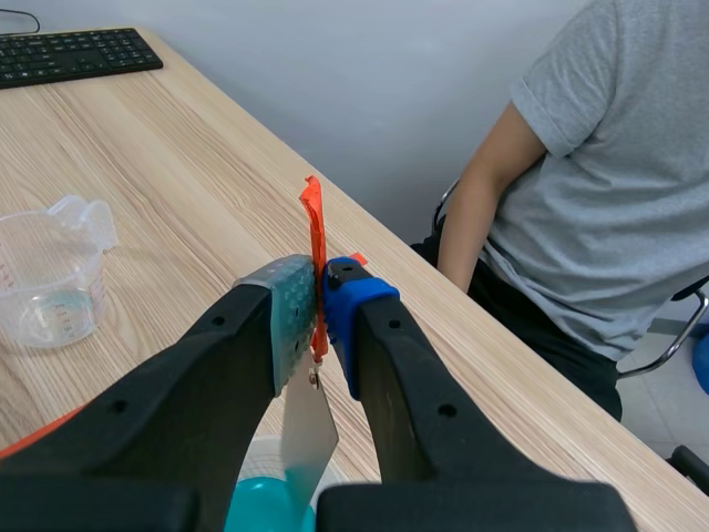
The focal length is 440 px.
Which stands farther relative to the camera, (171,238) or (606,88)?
(606,88)

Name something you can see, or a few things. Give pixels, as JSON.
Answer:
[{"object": "blue beaker", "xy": [265, 505]}, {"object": "plate", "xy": [307, 431]}]

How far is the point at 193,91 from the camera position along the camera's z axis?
67.7 cm

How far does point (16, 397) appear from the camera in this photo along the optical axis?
13.13 inches

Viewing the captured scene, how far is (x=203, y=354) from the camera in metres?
0.075

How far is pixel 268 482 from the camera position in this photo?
300 millimetres

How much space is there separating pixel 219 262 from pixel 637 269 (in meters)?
0.580

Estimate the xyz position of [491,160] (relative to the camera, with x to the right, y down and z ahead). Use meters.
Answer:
(0.200, -0.159, 0.666)

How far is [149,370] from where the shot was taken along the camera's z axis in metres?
0.070

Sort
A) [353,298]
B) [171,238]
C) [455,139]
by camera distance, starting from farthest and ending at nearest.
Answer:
[455,139]
[171,238]
[353,298]

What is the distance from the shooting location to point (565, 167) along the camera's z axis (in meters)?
0.627

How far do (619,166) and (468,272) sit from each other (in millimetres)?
259

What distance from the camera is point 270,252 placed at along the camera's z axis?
490 millimetres

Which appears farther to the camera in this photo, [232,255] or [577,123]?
[577,123]

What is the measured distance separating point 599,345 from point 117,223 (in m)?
0.719

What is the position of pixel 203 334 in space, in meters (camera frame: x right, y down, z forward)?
(-0.030, 0.013, 0.082)

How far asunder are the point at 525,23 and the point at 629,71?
0.343m

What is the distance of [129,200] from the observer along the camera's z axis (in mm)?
497
